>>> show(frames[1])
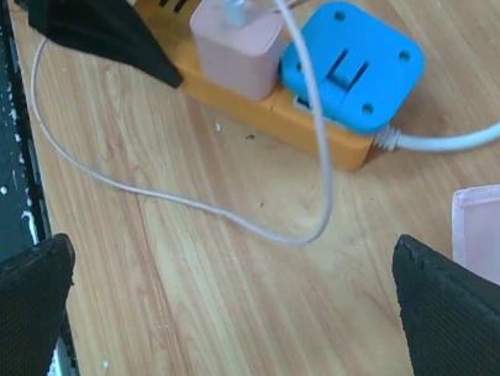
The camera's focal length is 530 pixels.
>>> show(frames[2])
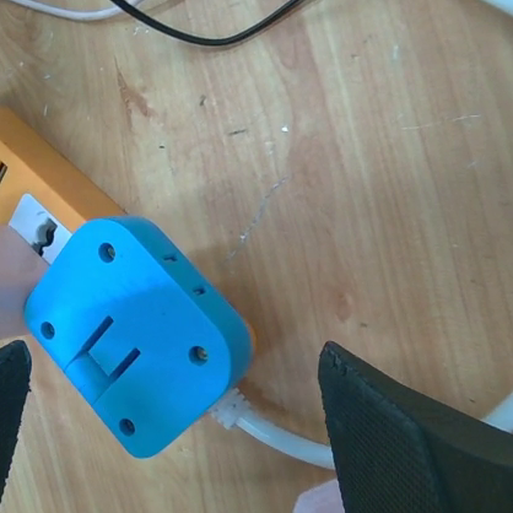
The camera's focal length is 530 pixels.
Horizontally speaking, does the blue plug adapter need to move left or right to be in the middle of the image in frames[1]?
left
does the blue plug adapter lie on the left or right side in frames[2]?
left
